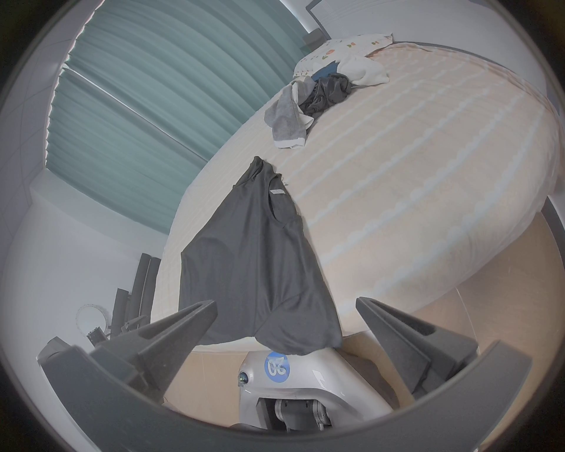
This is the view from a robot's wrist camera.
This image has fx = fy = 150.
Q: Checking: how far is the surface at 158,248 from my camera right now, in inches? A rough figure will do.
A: The camera is 83 in from the surface at 158,248.
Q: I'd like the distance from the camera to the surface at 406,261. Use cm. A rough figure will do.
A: Approximately 16 cm.
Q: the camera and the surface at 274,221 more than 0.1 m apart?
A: Yes
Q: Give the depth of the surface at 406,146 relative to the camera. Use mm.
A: Roughly 205 mm from the viewpoint.
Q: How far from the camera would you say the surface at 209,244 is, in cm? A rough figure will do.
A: Depth: 50 cm.
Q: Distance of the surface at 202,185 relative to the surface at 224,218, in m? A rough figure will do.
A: The distance is about 0.70 m.
